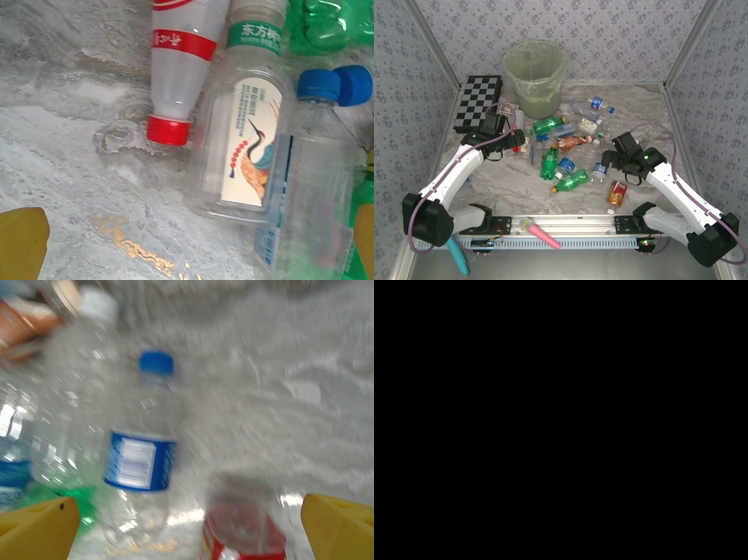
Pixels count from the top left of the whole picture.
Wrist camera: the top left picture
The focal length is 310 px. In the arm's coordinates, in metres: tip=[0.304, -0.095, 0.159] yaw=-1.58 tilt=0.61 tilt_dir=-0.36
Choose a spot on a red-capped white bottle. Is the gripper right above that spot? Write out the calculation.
Red-capped white bottle: pixel (179, 22)
Where the gripper would land: (155, 178)
Error right in the picture ~ 0.009 m
Error up in the picture ~ 0.103 m
Picture right, in the arm's axes = (cos(yaw), sin(yaw)) = (cos(-1.58), sin(-1.58)) = (-0.009, -1.000)
Picture up, in the arm's axes = (-sin(yaw), cos(yaw)) = (1.000, -0.009)
Move = error right * picture right + error up * picture up = 0.009 * (-0.009, -1.000) + 0.103 * (1.000, -0.009) = (0.103, -0.010) m
Target = tip + move = (0.304, -0.095) + (0.103, -0.010) = (0.407, -0.105) m
Length of the move = sqrt(0.103**2 + (-0.010)**2) = 0.103 m
Lined up (within 0.02 m)? 0.103 >= 0.02, so no
